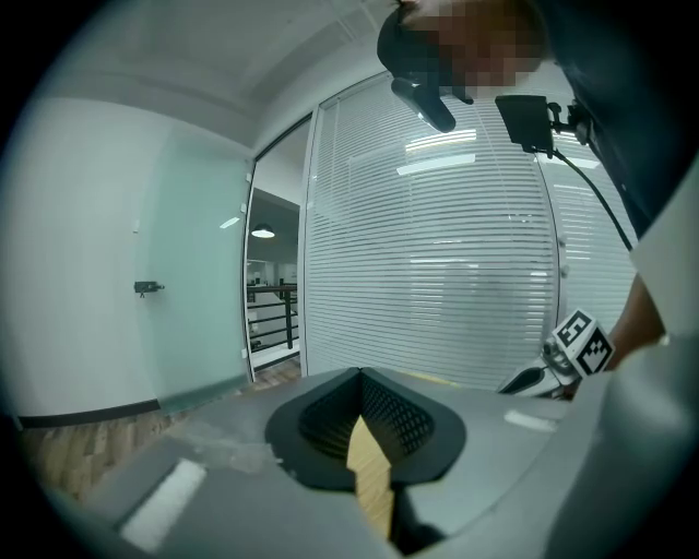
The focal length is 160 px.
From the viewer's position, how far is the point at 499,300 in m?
0.44

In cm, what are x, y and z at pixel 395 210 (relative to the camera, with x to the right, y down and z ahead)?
(17.2, -29.2, 63.3)

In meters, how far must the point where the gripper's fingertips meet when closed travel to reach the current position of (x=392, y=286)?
0.55

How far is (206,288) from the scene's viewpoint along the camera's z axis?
3.619 ft

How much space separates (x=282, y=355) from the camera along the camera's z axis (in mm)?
1913

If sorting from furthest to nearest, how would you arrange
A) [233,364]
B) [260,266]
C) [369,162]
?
[260,266] → [233,364] → [369,162]

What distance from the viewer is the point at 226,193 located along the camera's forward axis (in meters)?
1.18

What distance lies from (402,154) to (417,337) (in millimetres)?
780

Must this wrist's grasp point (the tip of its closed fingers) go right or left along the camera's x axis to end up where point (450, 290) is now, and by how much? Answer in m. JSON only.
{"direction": "right", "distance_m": 0.332}

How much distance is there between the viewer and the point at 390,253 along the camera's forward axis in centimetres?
64.8

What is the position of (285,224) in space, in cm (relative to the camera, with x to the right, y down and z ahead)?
(-104.5, -86.8, 232.6)

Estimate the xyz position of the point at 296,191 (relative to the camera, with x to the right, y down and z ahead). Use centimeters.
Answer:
(-79.4, -123.8, 203.4)

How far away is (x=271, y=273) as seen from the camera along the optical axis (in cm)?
209.7

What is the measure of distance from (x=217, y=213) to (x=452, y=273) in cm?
175.5

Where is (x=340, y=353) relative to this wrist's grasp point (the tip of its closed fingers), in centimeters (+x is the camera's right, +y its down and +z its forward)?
(-7.6, 30.1, 65.4)

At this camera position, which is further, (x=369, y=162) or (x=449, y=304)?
(x=369, y=162)

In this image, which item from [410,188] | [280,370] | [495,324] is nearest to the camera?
[495,324]

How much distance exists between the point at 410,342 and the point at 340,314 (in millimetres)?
337

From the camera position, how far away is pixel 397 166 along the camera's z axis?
621 millimetres

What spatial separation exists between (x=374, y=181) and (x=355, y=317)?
623 mm

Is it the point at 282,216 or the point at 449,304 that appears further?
the point at 282,216

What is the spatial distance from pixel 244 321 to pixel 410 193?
1.68 m

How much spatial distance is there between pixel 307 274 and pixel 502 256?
0.86 m

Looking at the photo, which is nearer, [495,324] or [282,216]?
[495,324]

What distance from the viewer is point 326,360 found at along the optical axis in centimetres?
80.6

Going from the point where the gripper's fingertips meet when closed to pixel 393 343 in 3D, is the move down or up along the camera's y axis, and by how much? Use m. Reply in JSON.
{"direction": "down", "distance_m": 0.202}

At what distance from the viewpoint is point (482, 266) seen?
0.47 m
